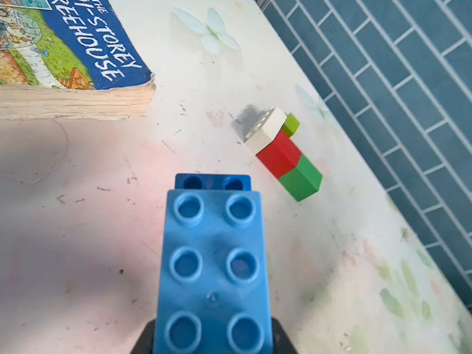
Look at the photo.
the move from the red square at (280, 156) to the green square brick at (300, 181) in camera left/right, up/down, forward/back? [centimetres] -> 2.5 to the right / 2.7 down / 0.4 forward
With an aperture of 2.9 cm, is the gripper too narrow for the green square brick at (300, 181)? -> yes
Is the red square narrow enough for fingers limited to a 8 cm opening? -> yes
